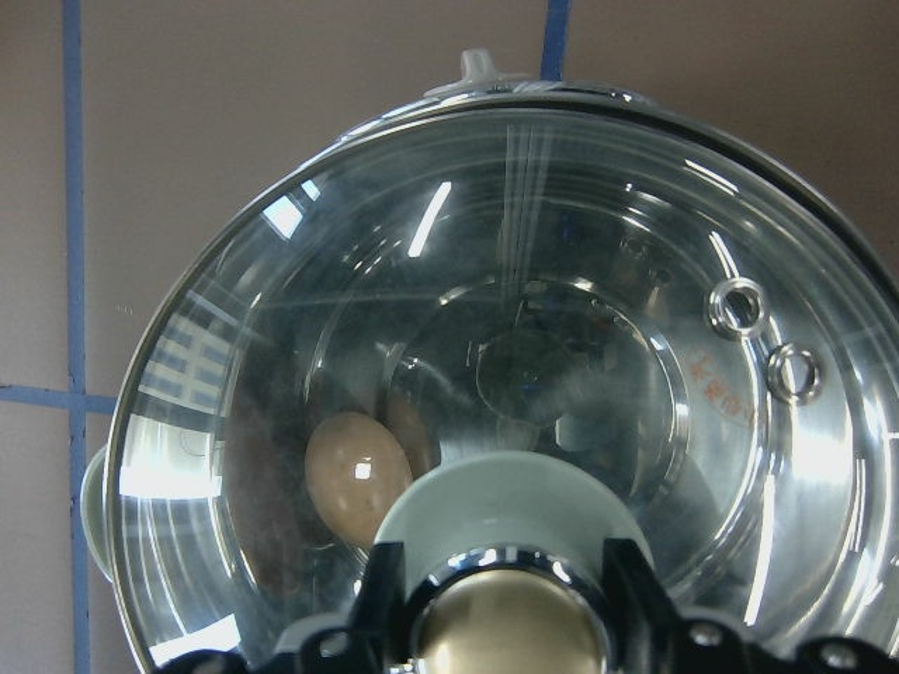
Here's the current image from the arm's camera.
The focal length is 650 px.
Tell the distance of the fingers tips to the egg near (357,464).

Approx. 10.9cm.

